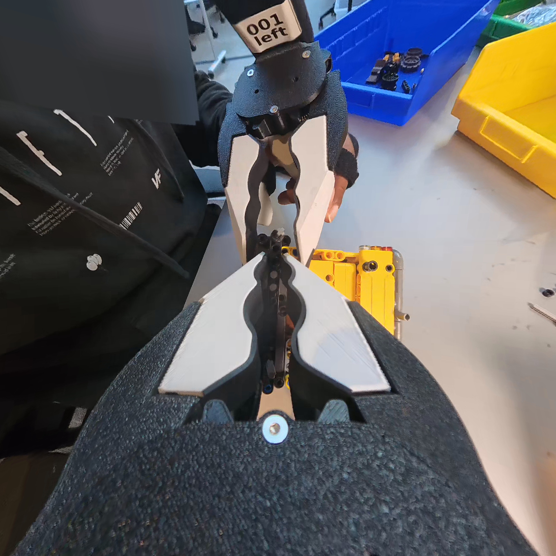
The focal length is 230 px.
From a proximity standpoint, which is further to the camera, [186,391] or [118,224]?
[118,224]

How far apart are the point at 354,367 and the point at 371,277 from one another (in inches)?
4.09

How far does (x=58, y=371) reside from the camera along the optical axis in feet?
0.852

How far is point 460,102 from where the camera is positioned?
1.134 ft

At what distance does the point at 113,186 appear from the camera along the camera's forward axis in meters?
0.226

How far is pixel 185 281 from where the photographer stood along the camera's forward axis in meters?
0.308

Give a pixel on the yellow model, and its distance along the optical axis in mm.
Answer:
[373, 282], 160 mm

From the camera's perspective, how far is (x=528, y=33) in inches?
12.02

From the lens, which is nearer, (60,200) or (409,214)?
(60,200)

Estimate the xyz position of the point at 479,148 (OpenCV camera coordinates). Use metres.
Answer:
(0.309, -0.199, 0.359)

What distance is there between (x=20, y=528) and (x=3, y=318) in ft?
0.863

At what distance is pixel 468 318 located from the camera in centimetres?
24.0

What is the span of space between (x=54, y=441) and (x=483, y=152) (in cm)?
86.8

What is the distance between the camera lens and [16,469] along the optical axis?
0.292 meters

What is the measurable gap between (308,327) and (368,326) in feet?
0.070

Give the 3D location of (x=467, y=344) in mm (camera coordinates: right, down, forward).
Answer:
(186, 65, 229)

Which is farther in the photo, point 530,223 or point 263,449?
point 530,223

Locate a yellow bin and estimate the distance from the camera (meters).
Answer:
[511, 120], 0.302 meters

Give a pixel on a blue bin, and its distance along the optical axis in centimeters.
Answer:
[406, 60], 49.6 centimeters

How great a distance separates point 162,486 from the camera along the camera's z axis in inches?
1.70

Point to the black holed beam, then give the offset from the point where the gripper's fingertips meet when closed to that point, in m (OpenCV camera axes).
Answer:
[275,288], offset (-0.002, 0.021, -0.007)
